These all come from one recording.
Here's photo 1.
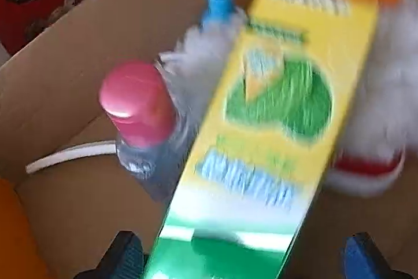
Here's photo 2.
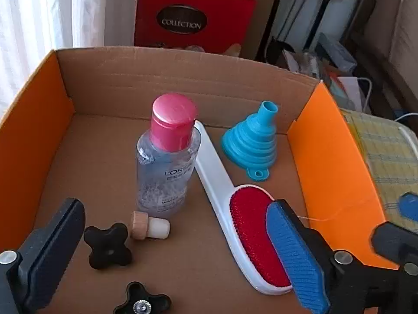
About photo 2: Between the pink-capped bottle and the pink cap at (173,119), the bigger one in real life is the pink-capped bottle.
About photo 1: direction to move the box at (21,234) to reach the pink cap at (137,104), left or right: right
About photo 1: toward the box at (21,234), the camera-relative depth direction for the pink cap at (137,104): farther
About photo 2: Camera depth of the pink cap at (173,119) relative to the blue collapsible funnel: closer.
